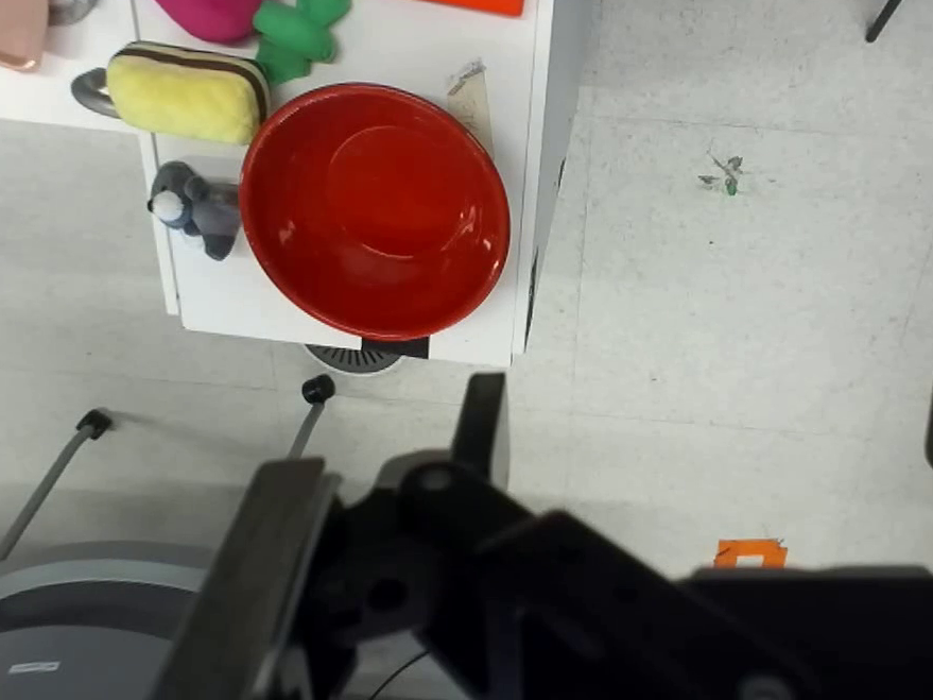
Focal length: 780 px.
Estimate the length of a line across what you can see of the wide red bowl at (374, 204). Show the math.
Physical span: about 15.5 cm
Edge pixels: (249, 149), (499, 273)
Span in the image = sqrt((499 - 249)^2 + (273 - 149)^2) = 279 px
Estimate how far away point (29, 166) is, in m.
1.413
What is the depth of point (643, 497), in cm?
166.0
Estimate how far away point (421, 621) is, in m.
0.115
